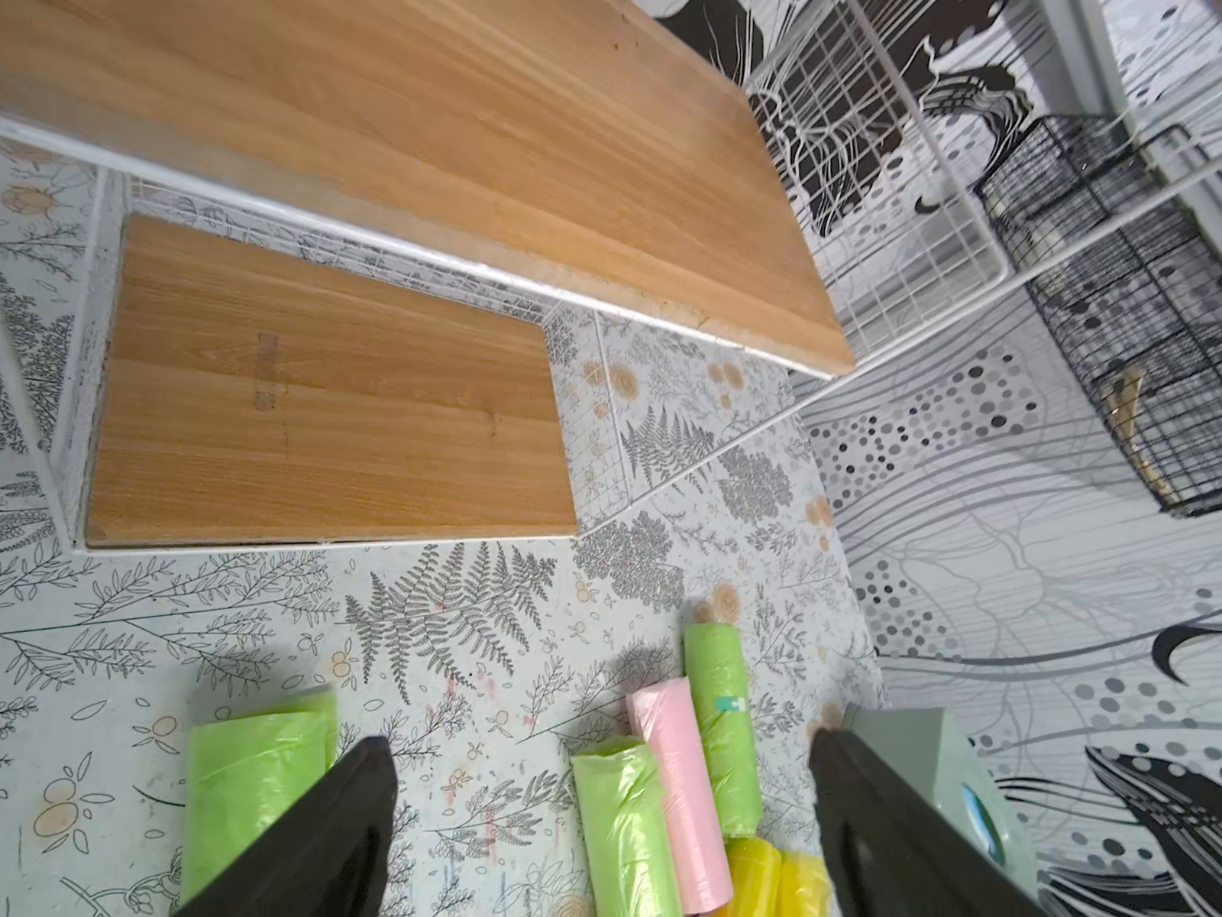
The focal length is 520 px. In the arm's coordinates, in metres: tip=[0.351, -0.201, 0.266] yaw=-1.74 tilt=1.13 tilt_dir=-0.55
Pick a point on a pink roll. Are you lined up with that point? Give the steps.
Pink roll: at (663, 717)
Where the gripper would land if lowered vertically: (300, 775)
Error right in the picture: about 0.224 m
Error up in the picture: about 0.034 m
Picture right, in the arm's axes = (cos(yaw), sin(yaw)) = (cos(-1.74), sin(-1.74)) = (-0.168, -0.986)
Picture up, in the arm's axes = (-sin(yaw), cos(yaw)) = (0.986, -0.168)
Move = error right * picture right + error up * picture up = 0.224 * (-0.168, -0.986) + 0.034 * (0.986, -0.168) = (-0.004, -0.227) m
Target = tip + move = (0.351, -0.201) + (-0.004, -0.227) = (0.347, -0.428) m
Length of the move = sqrt((-0.004)^2 + (-0.227)^2) = 0.227 m
Lined up (within 0.02 m)? 0.227 >= 0.02, so no
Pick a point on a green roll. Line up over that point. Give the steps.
Green roll: at (714, 644)
Where the gripper would land if lowered vertically: (300, 775)
Error right in the picture: about 0.289 m
Error up in the picture: about 0.091 m
Picture right, in the arm's axes = (cos(yaw), sin(yaw)) = (cos(-1.74), sin(-1.74)) = (-0.168, -0.986)
Picture up, in the arm's axes = (-sin(yaw), cos(yaw)) = (0.986, -0.168)
Move = error right * picture right + error up * picture up = 0.289 * (-0.168, -0.986) + 0.091 * (0.986, -0.168) = (0.041, -0.300) m
Target = tip + move = (0.351, -0.201) + (0.041, -0.300) = (0.392, -0.501) m
Length of the move = sqrt(0.041^2 + (-0.300)^2) = 0.303 m
Already lined up (within 0.02 m)? 0.303 >= 0.02, so no
